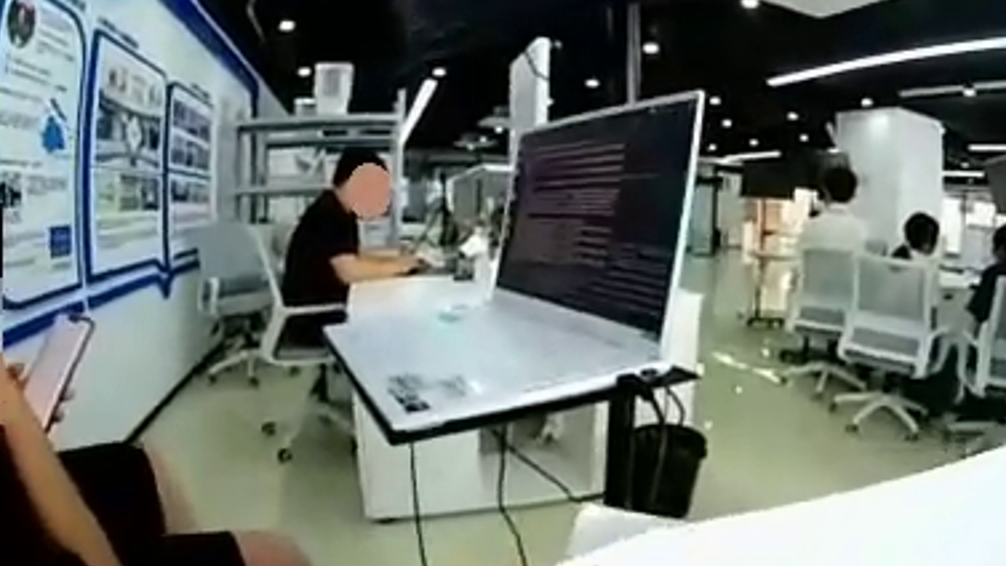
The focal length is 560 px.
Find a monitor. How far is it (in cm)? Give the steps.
Location: (601, 188)
Edges: (583, 313), (614, 109)
Apparent size = √((614 - 583)² + (313 - 109)²) = 206 px
Real size ≈ 22.1 cm
Depth = focal length · real size / apparent size = 560 · 22.1 / 206 = 60.1 cm
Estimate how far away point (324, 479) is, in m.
2.10
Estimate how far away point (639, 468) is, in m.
1.84
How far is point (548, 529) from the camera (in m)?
1.90
